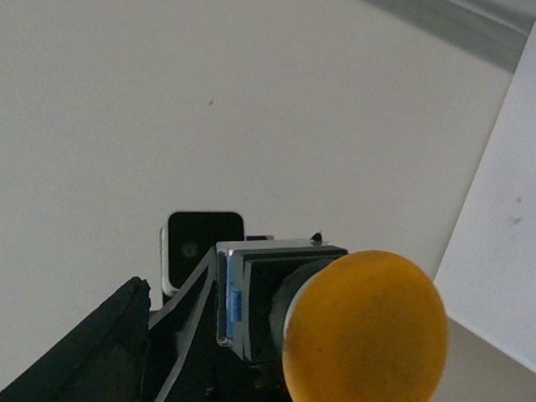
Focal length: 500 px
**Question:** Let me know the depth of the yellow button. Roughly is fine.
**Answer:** 10 cm.

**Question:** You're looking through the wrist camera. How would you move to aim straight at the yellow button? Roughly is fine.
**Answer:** Right: 1 cm, down: 1 cm.

